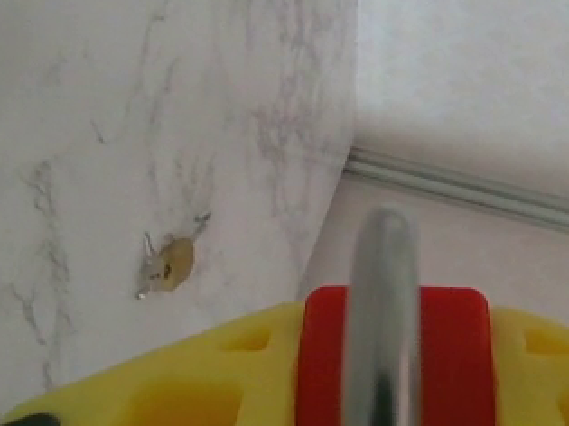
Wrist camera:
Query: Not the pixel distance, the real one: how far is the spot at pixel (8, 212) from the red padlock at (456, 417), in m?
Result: approx 0.231 meters
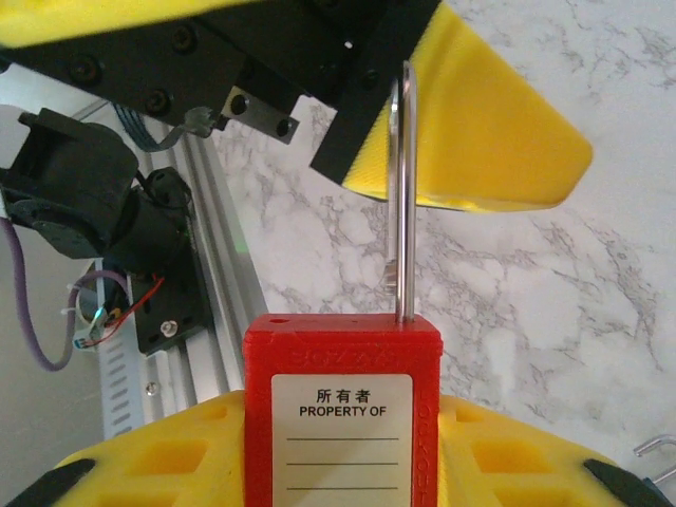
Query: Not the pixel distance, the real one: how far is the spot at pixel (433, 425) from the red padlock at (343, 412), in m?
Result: approx 0.017 meters
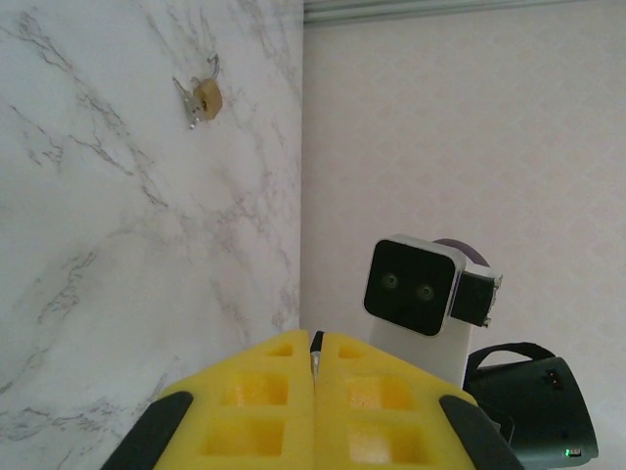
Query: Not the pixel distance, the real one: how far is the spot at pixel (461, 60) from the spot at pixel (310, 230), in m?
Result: approx 0.435 meters
